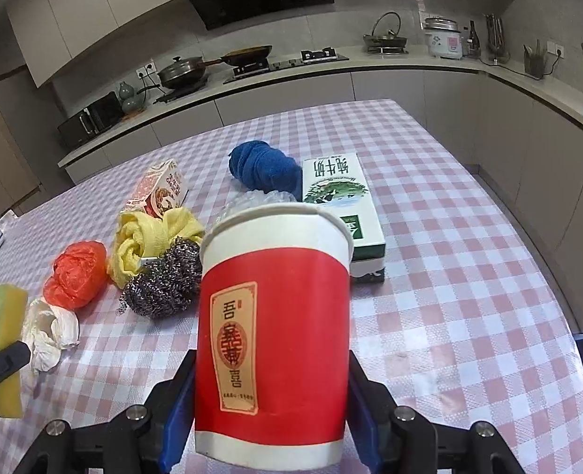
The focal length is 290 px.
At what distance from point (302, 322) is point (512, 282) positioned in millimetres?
186

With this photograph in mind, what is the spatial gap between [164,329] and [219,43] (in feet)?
7.06

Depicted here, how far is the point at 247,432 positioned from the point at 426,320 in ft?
0.45

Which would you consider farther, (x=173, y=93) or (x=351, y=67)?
(x=173, y=93)

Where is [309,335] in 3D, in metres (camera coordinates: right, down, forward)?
(0.005, 0.027, 0.077)

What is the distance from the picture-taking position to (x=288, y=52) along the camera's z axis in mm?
1773

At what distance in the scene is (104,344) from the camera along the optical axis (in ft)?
0.65

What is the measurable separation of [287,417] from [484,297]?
0.17m

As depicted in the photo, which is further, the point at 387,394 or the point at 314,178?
the point at 314,178

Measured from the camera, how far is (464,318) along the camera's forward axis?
15.6 centimetres

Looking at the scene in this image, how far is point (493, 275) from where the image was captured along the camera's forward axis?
17.5 centimetres

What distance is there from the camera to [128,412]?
0.06 m

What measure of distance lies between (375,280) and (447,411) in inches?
3.88

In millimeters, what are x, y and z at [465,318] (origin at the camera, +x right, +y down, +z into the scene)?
(114, 47, 156)

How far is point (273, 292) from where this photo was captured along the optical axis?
80 mm

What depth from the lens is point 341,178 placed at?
231mm

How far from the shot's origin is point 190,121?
156.4 centimetres

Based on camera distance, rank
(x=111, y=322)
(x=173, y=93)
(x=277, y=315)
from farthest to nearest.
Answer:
(x=173, y=93) → (x=111, y=322) → (x=277, y=315)

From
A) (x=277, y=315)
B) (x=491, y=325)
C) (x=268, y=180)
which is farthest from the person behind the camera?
(x=268, y=180)

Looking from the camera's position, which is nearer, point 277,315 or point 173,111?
point 277,315

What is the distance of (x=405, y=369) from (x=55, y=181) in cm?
249.9

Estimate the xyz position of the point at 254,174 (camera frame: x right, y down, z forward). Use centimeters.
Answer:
(-3.7, -6.5, 29.0)

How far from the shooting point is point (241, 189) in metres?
0.33
